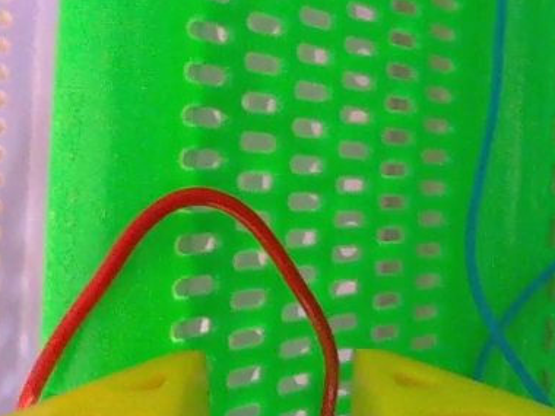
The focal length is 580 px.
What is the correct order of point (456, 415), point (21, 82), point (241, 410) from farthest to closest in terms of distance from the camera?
point (21, 82)
point (241, 410)
point (456, 415)

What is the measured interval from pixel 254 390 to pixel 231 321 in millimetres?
16

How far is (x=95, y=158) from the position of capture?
0.086 meters

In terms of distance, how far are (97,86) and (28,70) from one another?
26.1 centimetres

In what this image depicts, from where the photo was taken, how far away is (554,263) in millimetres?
132

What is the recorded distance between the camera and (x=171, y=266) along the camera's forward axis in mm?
95

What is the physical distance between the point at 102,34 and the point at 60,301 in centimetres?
4.1

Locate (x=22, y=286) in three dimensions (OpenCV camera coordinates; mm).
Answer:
(-144, 44, 326)

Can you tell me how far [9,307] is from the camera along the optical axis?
0.323 metres

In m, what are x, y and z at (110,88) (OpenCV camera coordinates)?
(-0.025, -0.018, 0.085)

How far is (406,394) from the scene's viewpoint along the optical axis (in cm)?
7.6

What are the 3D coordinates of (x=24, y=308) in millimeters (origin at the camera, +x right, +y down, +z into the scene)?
(-143, 57, 326)

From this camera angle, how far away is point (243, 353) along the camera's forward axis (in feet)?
0.355

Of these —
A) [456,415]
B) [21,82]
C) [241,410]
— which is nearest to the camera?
[456,415]

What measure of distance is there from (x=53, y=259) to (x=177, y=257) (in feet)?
0.064

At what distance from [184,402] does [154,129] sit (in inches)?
1.61

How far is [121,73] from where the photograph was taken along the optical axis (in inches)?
3.38

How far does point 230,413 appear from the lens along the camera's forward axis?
0.356ft

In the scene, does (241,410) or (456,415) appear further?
(241,410)

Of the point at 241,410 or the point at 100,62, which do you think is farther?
the point at 241,410

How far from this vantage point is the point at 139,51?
3.44 inches

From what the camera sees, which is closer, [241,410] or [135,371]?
[135,371]

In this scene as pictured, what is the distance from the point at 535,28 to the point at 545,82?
0.013 meters
